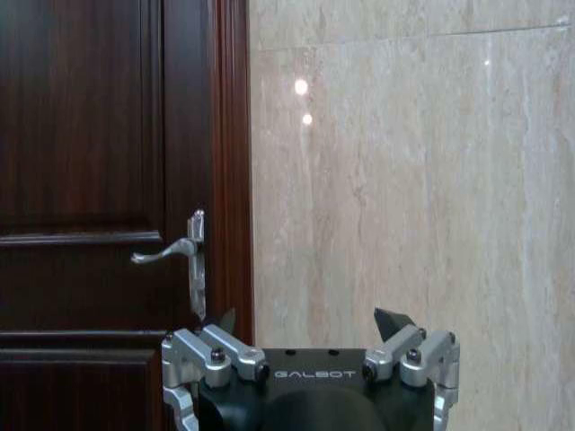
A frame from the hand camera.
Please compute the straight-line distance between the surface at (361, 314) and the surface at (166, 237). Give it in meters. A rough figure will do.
0.36
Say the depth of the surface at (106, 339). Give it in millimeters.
548
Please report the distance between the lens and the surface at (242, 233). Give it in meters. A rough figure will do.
0.40
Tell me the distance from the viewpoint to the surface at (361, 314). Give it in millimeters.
413
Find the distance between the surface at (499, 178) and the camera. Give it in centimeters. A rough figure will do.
40
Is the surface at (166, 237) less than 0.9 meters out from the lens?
yes
